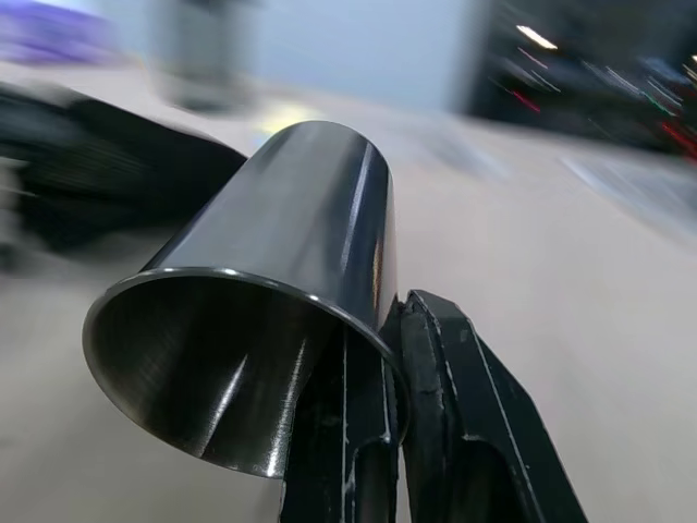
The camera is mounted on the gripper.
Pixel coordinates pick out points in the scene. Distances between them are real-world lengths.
1. How much distance lies between point column 186, row 440 and point column 180, row 134, point to point? Answer in a sentence.
It comes to 15.9 centimetres.
2. At what distance from the camera does point column 276, row 147 appear? Tell me briefly.
Around 12.2 centimetres.
3. Which is closest to the camera between point column 362, row 365 and point column 180, row 134? Tell me briefly.
Point column 362, row 365.
4. point column 398, row 340 vs point column 387, row 180, which is further away
Tell me briefly.
Probably point column 387, row 180.
5. How far does point column 186, row 440 lie from the point of view of this shot? Answer in a sentence.
I'd estimate 8.7 centimetres.
6. How far is point column 151, row 382 from me, looking through this camera? Tell me briefly.
Around 8.6 centimetres.
